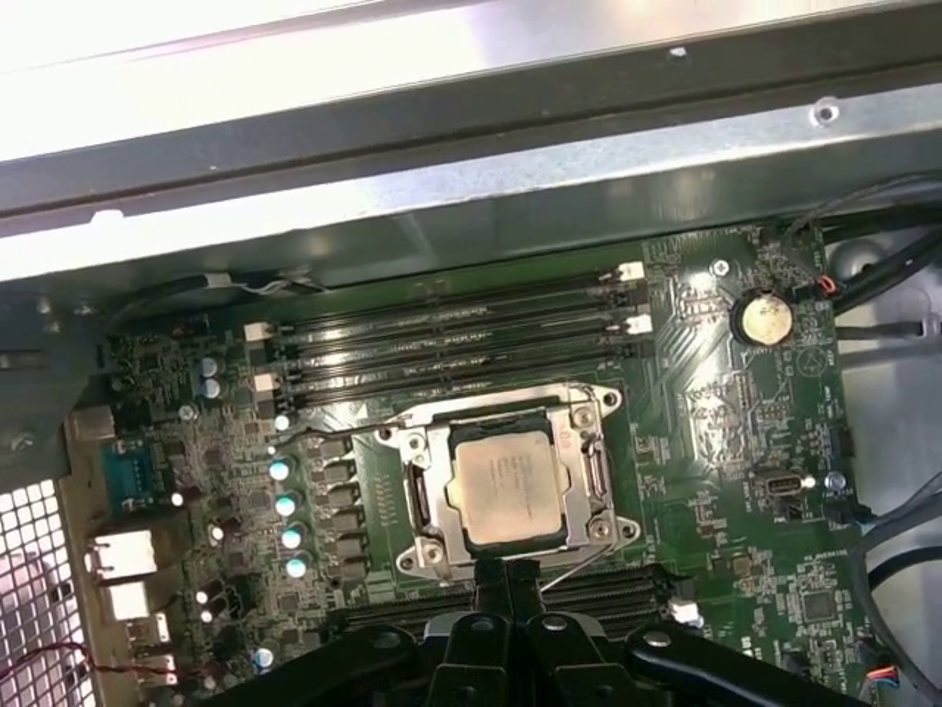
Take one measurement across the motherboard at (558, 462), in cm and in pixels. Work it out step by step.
Actual size ≈ 30.4 cm
Endpoints: (102, 469), (848, 458)
Size in pixels = √((848 − 102)² + (469 − 458)²) = 746 px
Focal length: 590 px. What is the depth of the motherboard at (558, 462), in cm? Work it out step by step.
Distance from the camera = focal length × actual size ÷ size in pixels = 590 × 30.4 ÷ 746 = 24.0 cm
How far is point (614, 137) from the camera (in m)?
0.09
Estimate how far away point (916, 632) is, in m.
0.26
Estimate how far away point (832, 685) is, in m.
0.24
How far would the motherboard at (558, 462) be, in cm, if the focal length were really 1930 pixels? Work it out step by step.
Distance from the camera = focal length × actual size ÷ size in pixels = 1930 × 30.4 ÷ 746 = 78.6 cm
